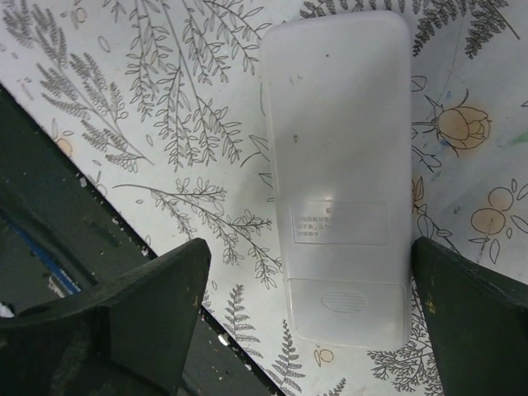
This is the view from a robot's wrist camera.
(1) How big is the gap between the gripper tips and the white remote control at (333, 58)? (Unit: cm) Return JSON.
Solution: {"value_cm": 7.3}
